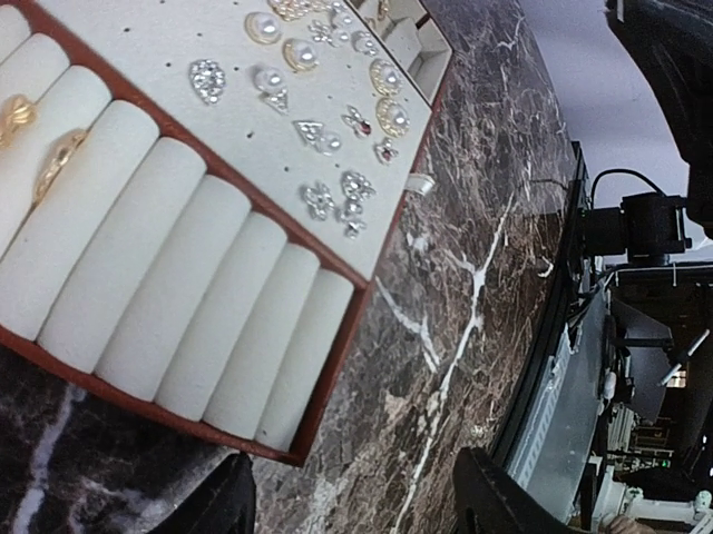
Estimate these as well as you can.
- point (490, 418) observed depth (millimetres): 245
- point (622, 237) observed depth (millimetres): 382
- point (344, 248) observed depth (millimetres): 118
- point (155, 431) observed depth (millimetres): 94
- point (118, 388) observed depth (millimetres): 71
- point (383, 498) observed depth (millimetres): 163
